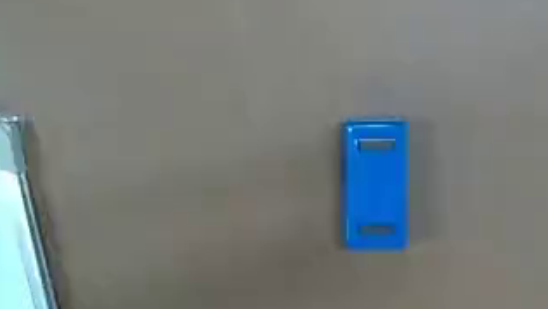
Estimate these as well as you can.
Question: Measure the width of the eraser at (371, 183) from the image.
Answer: roughly 5.6 cm

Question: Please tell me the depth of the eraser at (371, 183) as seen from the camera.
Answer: roughly 55.8 cm

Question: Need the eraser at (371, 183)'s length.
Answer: roughly 11.0 cm

